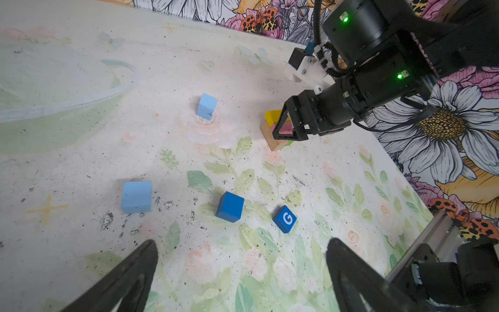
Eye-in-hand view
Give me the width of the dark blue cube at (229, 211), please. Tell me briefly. Somewhere near 1.4 inches.
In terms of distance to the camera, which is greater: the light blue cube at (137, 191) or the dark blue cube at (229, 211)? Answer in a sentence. The dark blue cube is farther.
